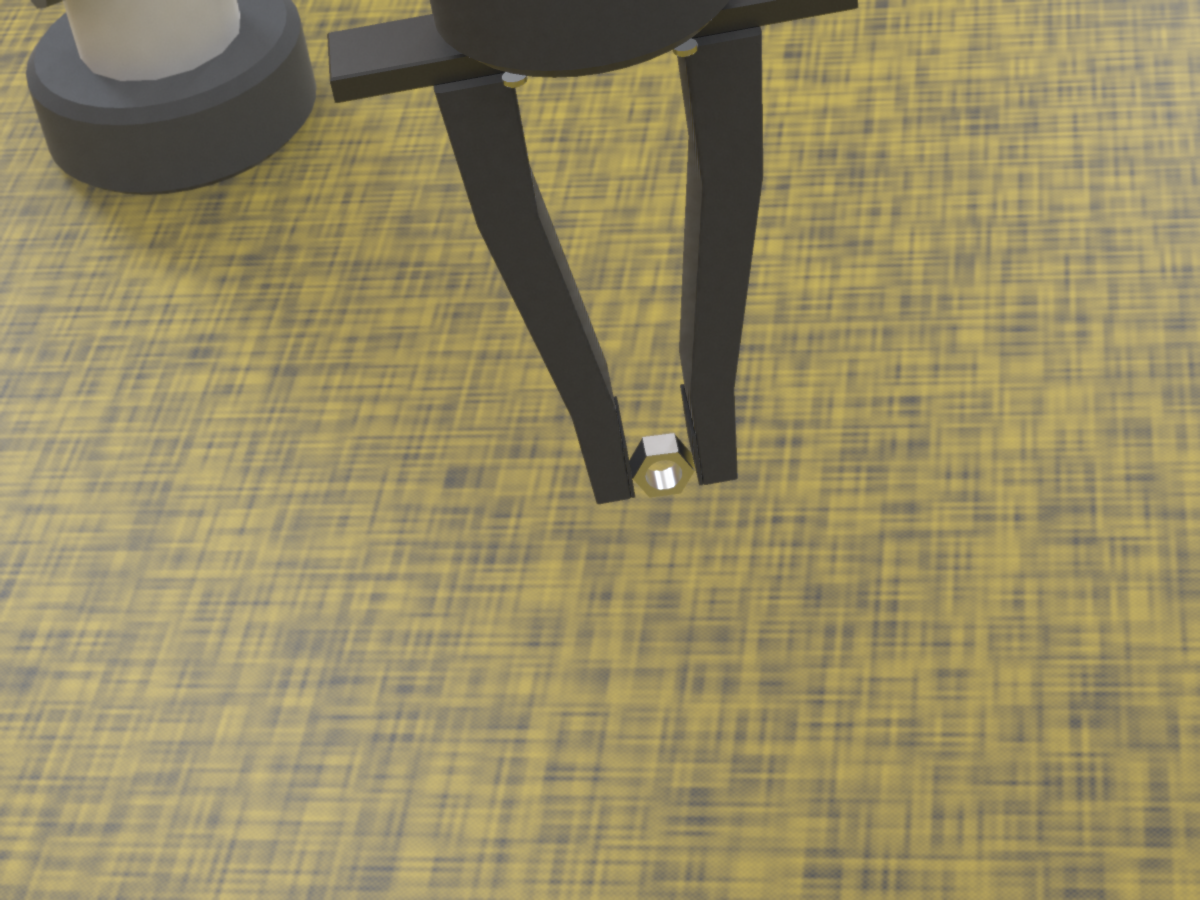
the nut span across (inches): 0.6
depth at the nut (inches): 23.2
